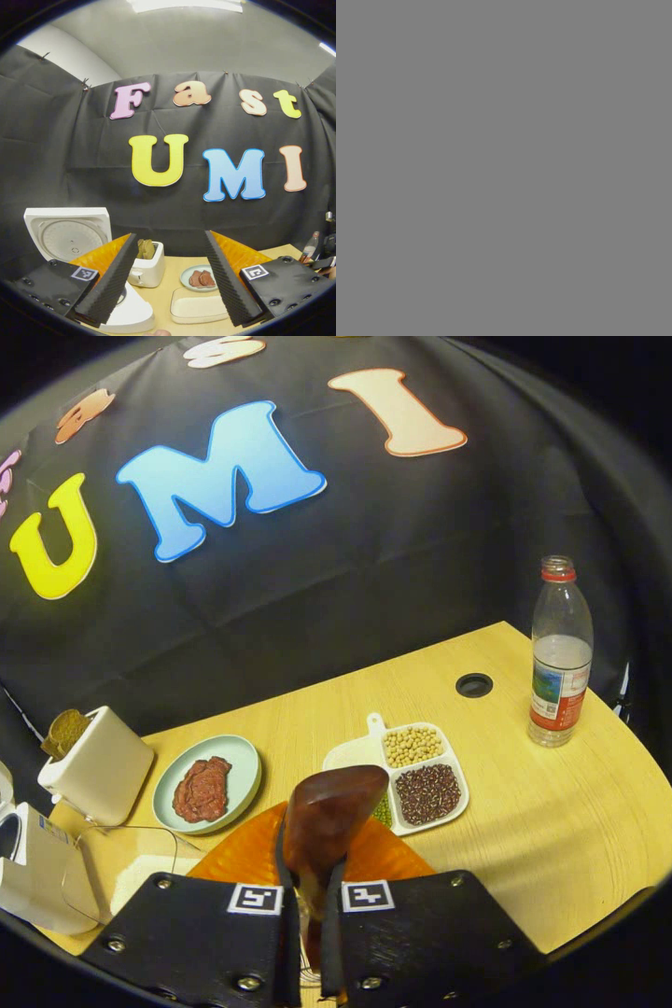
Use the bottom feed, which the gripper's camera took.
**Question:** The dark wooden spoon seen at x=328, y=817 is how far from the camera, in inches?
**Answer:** about 3.0 in

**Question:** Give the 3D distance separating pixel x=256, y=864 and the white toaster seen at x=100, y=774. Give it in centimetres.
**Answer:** about 48.3 cm

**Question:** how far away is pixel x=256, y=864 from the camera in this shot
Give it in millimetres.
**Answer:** about 79 mm

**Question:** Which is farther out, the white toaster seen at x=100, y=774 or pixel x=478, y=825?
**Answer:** the white toaster seen at x=100, y=774

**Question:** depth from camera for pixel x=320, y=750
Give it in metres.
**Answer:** about 0.406 m

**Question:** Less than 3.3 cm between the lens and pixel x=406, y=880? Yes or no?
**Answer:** no

